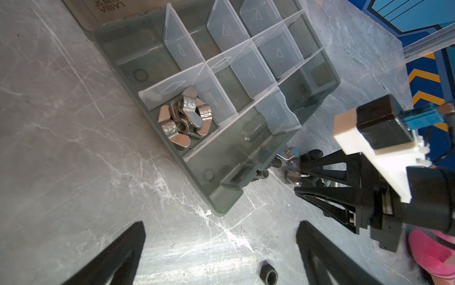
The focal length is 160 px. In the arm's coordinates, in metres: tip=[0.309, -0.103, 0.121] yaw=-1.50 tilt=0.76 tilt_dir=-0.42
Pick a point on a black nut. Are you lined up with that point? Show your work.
Black nut: at (268, 276)
Spot straight below the gripper: (182, 202)
Error right in the picture ≈ 0.117 m
Error up in the picture ≈ -0.098 m
Picture right, in the arm's axes = (cos(yaw), sin(yaw)) = (cos(-1.50), sin(-1.50)) = (0.071, -0.997)
Picture up, in the arm's axes = (-sin(yaw), cos(yaw)) = (0.997, 0.071)
Move = error right * picture right + error up * picture up = 0.117 * (0.071, -0.997) + (-0.098) * (0.997, 0.071) = (-0.089, -0.124) m
Goal = tip + move = (0.309, -0.103) + (-0.089, -0.124) = (0.220, -0.227) m
Distance to move = sqrt((-0.089)^2 + (-0.124)^2) = 0.153 m
Lined up (within 0.02 m)? 0.153 >= 0.02, so no
